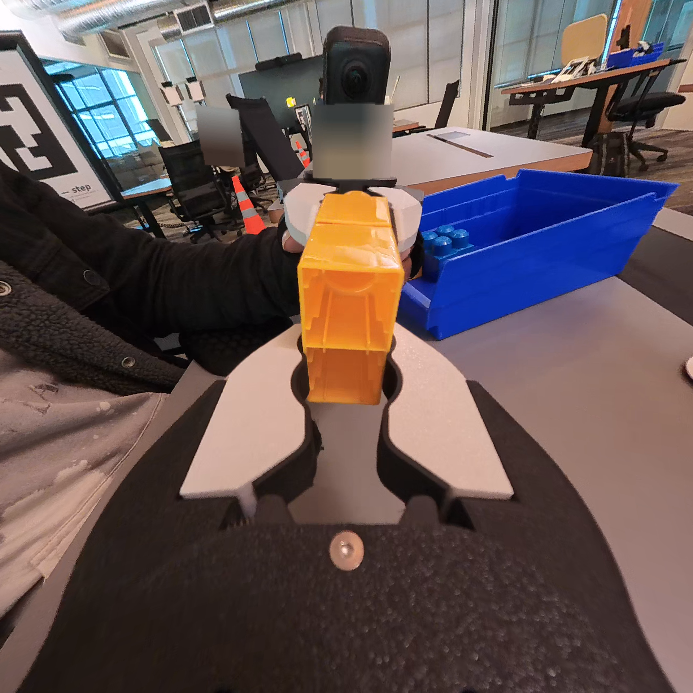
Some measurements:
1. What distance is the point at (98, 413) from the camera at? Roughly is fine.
28 cm
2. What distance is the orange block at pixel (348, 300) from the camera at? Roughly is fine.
10 cm
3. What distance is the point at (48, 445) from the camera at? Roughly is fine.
25 cm
